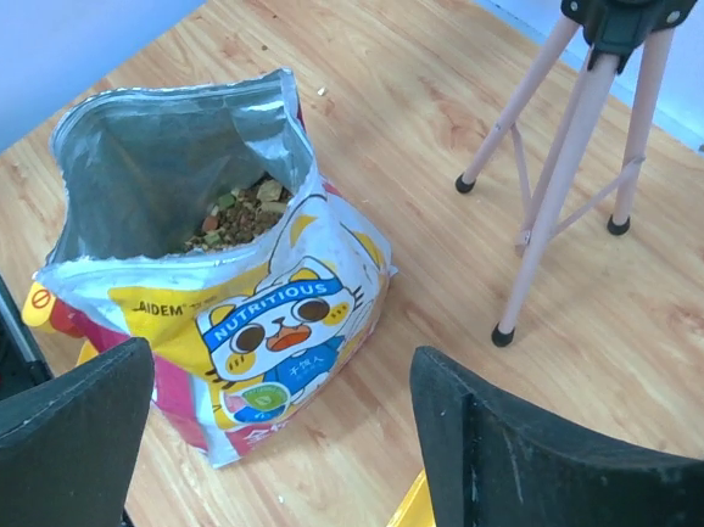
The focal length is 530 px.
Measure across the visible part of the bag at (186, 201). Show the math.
Physical size ≈ 27.2 cm
Edge pixels: (94, 96), (335, 372)
Size in the image = √((335 − 94)² + (372 − 96)²) = 366 px
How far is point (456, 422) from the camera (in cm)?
10.2
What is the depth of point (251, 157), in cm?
44.2
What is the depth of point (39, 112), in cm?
77.7
